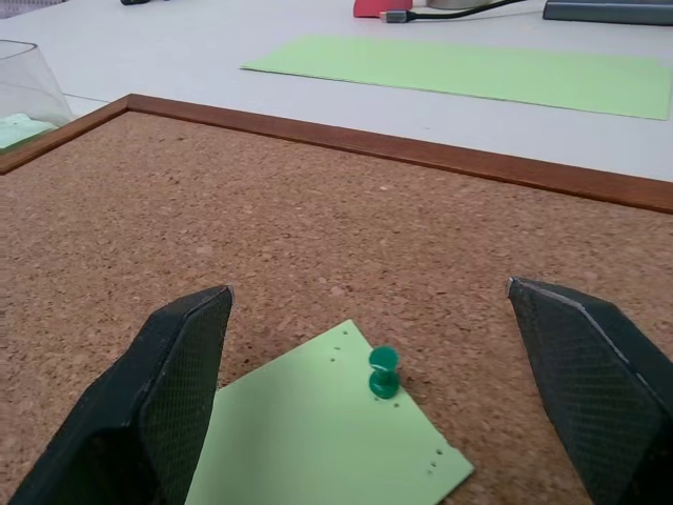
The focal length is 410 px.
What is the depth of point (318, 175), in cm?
18.2
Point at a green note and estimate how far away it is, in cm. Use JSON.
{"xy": [317, 431], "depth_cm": 9.6}
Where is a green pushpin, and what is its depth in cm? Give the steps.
Location: (384, 370)
Edges: (384, 346), (384, 399)
Apparent size = 399 - 346 = 53 px
Physical size ≈ 1.3 cm
Distance from the camera = focal length · physical size / apparent size = 410 · 1.3 / 53 = 10.1 cm
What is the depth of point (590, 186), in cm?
15.6
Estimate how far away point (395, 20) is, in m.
0.39
